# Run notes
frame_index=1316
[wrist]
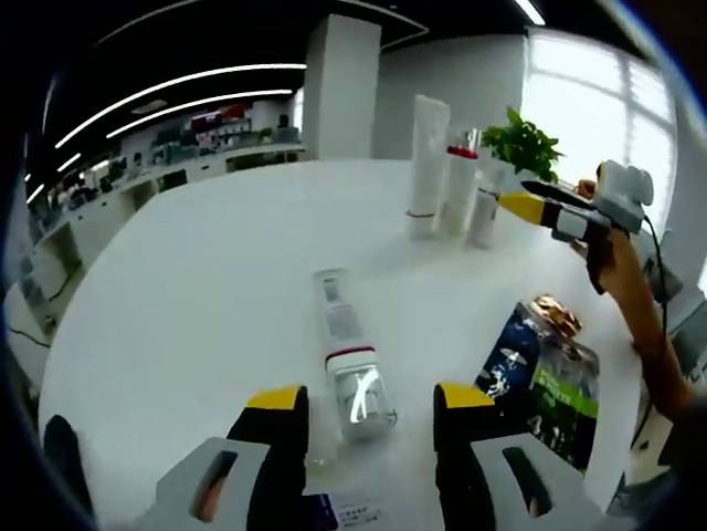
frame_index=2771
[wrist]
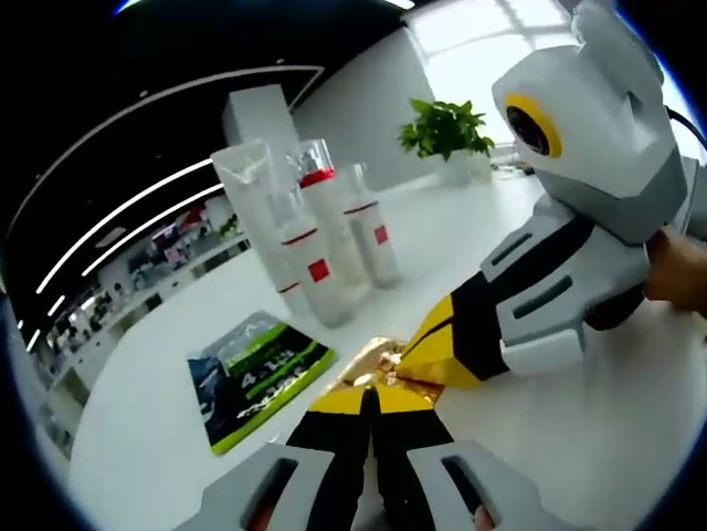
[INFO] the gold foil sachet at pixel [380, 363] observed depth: 14.3 centimeters.
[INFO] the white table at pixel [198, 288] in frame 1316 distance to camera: 19.3 centimeters.
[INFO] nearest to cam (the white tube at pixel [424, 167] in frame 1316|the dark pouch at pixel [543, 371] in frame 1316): The dark pouch.
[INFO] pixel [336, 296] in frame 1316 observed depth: 15.3 centimeters.
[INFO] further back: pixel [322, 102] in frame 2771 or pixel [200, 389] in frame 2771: Pixel [322, 102] in frame 2771.
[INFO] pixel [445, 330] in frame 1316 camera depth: 17.6 centimeters.
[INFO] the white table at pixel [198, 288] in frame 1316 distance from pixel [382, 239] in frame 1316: 22.6 centimeters.
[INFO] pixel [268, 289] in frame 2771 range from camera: 34.7 centimeters.
